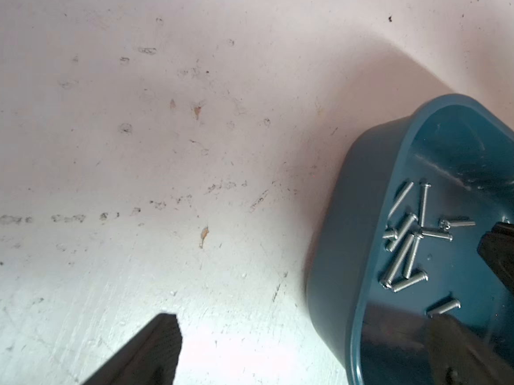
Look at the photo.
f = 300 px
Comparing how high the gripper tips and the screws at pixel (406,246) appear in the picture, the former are lower.
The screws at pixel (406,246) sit 6.0 in from the gripper's fingertips.
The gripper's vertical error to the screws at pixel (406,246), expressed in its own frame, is 2.6 in down.
